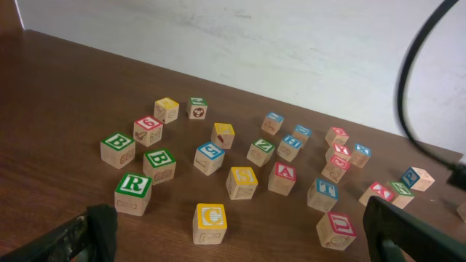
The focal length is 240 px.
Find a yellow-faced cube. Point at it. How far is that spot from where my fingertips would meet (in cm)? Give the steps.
Where the fingertips would meet: at (230, 215), depth ≈ 9.5 cm
Yellow-faced cube: at (242, 180), depth ≈ 29.8 cm
Ahead = object depth − fingertip depth = 29.8 − 9.5 = 20.3 cm
Right of the fingertips ≈ 1.2 cm
Down from the fingertips ≈ 2.9 cm
Total distance = √(ahead² + right² + down²) = √(20.3² + 1.2² + 2.9²) = 20.5 cm
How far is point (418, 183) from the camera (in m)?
0.426
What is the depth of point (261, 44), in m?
0.548
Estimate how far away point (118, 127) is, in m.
0.368
